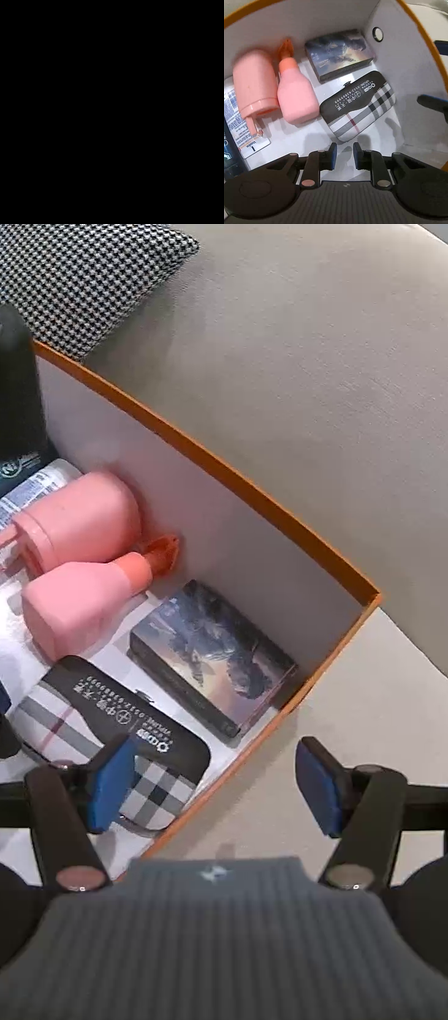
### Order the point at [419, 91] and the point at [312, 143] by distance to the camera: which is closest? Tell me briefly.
Looks like the point at [419, 91].

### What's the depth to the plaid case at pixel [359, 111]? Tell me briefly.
It's about 0.152 m away.

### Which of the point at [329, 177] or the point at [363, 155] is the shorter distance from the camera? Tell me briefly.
The point at [363, 155] is nearer.

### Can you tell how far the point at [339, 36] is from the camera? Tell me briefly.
0.148 m, roughly.

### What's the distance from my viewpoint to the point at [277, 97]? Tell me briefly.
Its depth is about 0.125 m.

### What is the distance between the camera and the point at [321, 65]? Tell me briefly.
About 0.144 m from the camera.

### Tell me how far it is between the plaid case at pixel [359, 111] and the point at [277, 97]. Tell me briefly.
0.095 m or so.

